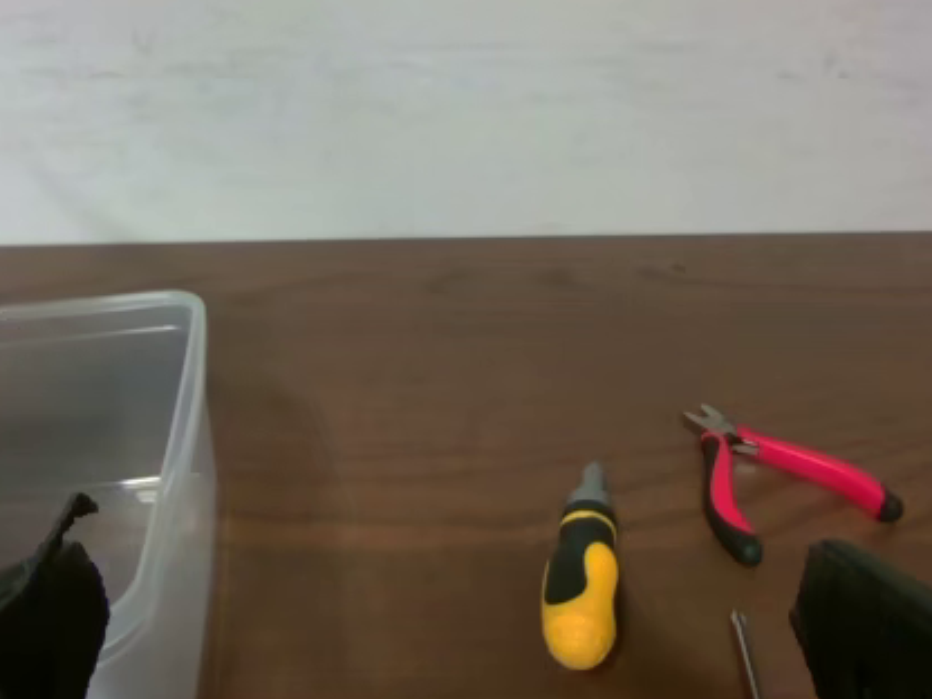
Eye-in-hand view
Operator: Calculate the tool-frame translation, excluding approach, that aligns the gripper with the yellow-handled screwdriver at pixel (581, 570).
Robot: Right 51 millimetres, then down 122 millimetres.
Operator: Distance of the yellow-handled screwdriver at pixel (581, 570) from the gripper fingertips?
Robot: 193 millimetres.
